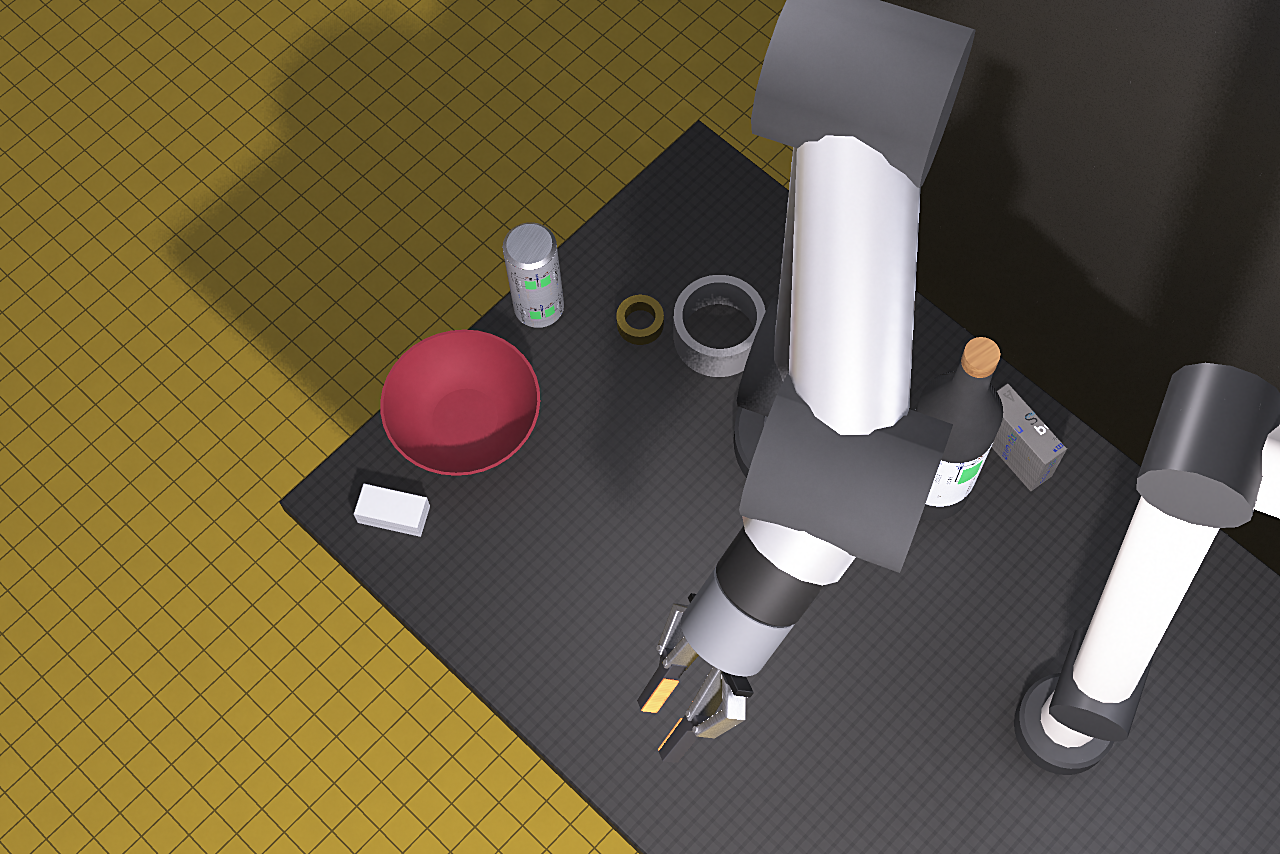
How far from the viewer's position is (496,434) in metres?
1.719

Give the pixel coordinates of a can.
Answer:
(534,274)

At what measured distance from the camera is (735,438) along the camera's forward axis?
1.683 metres

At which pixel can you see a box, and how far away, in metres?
(392, 510), 1.664 metres

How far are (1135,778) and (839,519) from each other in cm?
62.3

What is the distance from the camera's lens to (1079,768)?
1548mm

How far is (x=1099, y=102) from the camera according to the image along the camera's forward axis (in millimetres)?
1803

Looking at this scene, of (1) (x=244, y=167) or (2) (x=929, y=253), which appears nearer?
(2) (x=929, y=253)

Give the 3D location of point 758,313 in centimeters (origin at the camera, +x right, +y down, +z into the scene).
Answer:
(12.0, -11.5, 172.0)

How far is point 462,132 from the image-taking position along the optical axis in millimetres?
2657

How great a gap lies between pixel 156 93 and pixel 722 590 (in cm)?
183.2

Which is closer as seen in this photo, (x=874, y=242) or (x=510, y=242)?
(x=874, y=242)

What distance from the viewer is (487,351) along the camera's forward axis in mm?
1729

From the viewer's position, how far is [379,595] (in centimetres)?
165.7

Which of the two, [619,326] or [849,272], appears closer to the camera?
[849,272]

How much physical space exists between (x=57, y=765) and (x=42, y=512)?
0.369 m

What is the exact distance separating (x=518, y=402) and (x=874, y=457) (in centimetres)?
67.5

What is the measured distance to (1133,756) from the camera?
1.582 meters

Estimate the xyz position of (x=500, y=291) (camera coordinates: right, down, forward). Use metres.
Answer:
(-0.209, -0.203, 2.543)
